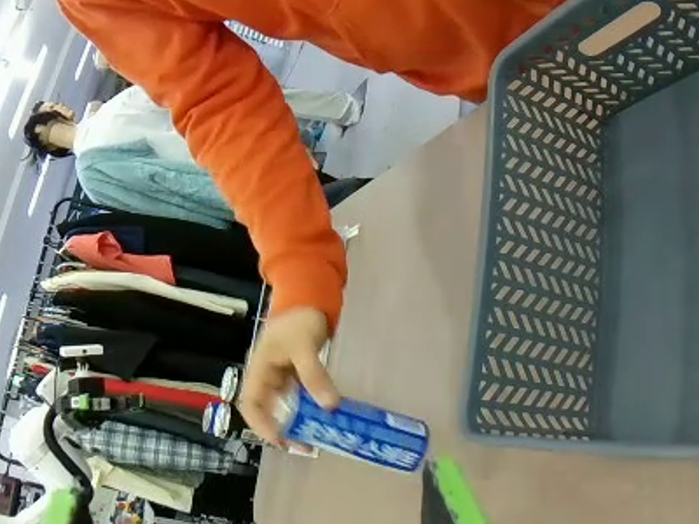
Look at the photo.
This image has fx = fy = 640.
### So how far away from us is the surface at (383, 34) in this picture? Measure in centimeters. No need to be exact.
63

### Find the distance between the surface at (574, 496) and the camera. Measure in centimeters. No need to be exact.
57

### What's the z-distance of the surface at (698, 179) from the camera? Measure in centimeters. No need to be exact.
50

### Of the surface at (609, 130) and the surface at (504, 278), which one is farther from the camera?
surface at (609, 130)

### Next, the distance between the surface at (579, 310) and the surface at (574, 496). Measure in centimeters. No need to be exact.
19

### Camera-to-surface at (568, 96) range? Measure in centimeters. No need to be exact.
57

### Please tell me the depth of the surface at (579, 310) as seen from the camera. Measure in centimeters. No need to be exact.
53

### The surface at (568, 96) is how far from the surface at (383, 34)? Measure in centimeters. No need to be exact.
20

